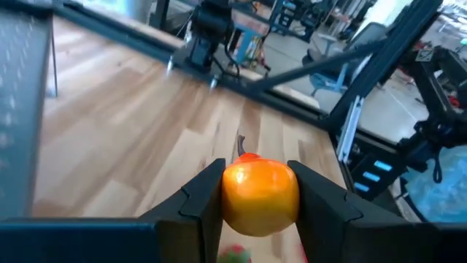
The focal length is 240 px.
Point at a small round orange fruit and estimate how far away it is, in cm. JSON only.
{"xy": [260, 197], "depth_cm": 8.2}
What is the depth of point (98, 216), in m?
0.247
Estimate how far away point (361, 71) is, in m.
0.538
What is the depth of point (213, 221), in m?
0.077
